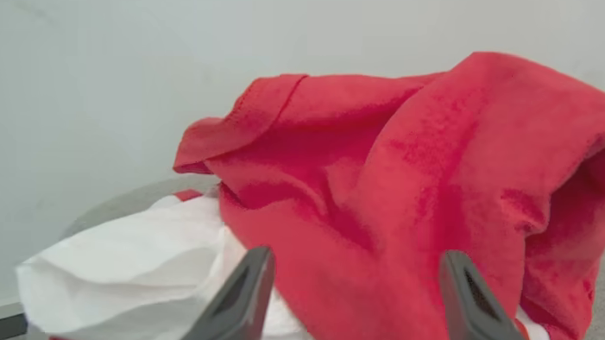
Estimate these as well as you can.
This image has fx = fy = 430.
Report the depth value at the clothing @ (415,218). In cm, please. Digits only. 13.4
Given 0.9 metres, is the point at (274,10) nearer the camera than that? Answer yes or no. yes
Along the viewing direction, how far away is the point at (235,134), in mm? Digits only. 192
